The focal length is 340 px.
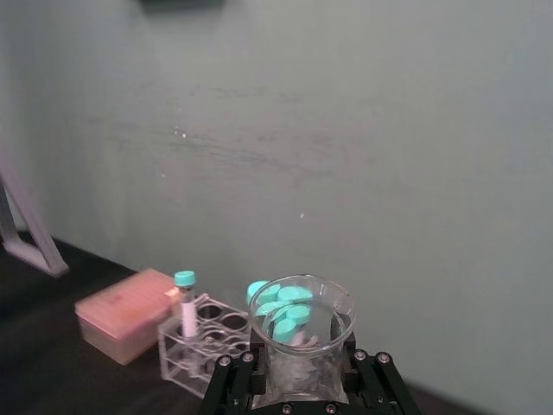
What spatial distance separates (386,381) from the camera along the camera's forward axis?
12.0cm

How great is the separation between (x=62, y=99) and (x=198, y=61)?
0.552 metres

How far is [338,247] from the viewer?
0.706 m

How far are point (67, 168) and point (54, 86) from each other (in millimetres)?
258

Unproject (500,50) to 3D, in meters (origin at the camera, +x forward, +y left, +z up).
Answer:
(0.484, -0.323, 0.227)

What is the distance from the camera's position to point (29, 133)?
3.833 ft

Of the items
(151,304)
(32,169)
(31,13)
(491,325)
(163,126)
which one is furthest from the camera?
(32,169)

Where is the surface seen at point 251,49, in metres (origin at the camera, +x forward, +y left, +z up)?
(0.669, 0.049, 0.313)

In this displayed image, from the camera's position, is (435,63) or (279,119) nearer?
(435,63)

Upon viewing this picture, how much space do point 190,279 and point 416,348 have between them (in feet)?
1.774

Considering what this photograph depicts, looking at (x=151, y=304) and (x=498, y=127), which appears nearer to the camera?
(x=151, y=304)

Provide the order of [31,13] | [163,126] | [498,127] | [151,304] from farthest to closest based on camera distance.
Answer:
[31,13] → [163,126] → [498,127] → [151,304]

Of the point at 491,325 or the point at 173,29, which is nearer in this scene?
the point at 491,325

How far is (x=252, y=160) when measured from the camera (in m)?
0.745

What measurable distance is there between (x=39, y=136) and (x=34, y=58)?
0.253 meters

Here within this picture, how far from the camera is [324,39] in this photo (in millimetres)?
596

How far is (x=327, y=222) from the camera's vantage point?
701mm

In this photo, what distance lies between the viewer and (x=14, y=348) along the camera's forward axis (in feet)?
1.397

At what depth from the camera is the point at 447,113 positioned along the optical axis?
0.540 metres

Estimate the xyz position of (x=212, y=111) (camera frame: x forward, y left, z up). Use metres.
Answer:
(0.758, 0.142, 0.215)

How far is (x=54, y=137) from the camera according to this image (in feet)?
3.603

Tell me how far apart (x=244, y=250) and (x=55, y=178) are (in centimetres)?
79.9

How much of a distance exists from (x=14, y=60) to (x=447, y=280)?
54.05 inches
